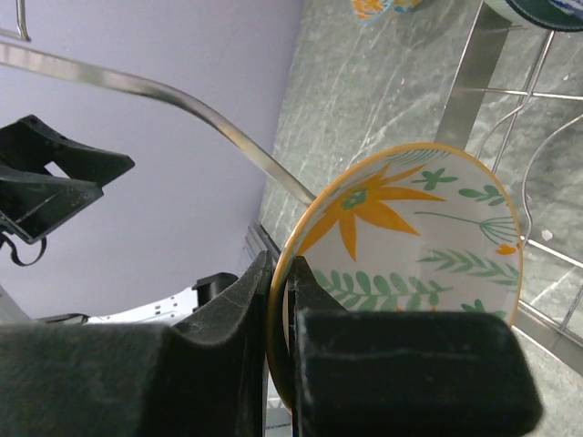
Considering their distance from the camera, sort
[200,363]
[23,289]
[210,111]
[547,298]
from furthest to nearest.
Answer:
[23,289]
[547,298]
[210,111]
[200,363]

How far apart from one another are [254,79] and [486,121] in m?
0.57

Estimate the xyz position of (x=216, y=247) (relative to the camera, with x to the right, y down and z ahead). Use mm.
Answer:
(-201, 76, 877)

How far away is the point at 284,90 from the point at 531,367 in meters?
0.79

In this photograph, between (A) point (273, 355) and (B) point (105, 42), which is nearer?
(A) point (273, 355)

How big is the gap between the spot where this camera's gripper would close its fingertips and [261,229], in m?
0.68

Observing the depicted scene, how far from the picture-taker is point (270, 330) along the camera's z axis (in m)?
0.11

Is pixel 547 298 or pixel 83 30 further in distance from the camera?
pixel 83 30

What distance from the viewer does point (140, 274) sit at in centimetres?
83.4

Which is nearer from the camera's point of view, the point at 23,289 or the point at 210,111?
the point at 210,111

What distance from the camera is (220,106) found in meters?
0.76

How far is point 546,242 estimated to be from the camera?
0.812 ft

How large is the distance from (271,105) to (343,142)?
342 millimetres

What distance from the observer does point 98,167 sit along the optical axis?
387 mm

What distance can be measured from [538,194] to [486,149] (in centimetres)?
6.1

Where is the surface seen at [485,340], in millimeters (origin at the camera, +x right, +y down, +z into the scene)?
(18, 12, 33)

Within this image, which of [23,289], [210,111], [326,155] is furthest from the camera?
[23,289]

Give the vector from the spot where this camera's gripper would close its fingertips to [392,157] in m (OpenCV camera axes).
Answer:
(0.039, -0.039, -0.011)

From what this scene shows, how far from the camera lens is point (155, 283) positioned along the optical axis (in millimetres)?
856

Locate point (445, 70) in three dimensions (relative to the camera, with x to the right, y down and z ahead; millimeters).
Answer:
(145, -143, 350)

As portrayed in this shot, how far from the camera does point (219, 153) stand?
0.80m

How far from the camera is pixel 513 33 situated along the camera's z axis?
0.29m

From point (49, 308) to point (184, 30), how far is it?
662 millimetres

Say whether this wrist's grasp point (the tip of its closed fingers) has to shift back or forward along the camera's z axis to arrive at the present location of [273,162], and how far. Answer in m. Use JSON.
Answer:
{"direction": "forward", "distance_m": 0.072}

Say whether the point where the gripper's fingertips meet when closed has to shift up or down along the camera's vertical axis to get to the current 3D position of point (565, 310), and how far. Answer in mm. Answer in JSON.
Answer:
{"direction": "down", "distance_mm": 45}

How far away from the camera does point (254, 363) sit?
87 millimetres

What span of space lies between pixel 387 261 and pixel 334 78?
17.78 inches
